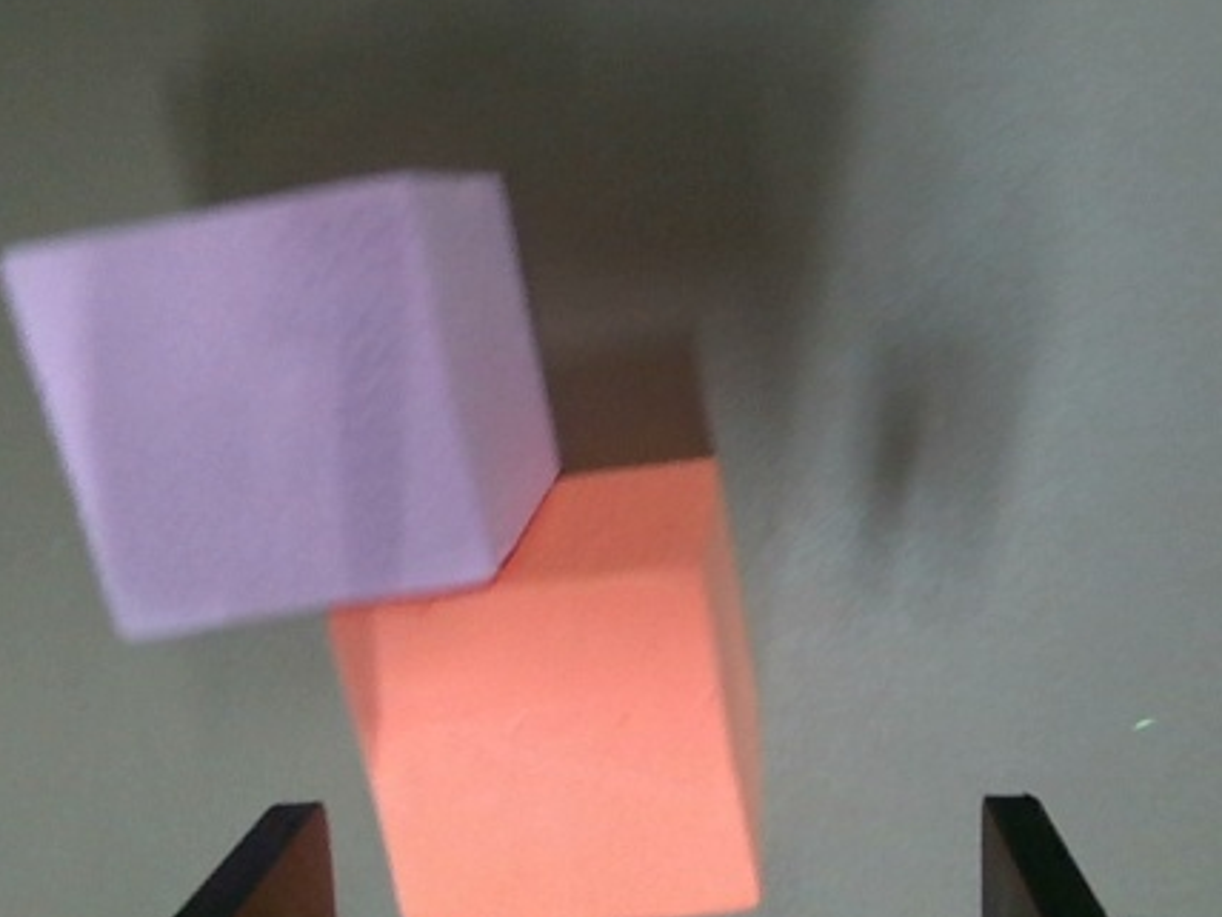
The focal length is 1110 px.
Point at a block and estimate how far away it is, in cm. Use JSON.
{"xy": [289, 384], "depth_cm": 15.3}
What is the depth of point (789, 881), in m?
0.24
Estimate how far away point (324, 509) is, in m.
0.16
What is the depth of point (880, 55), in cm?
19.9
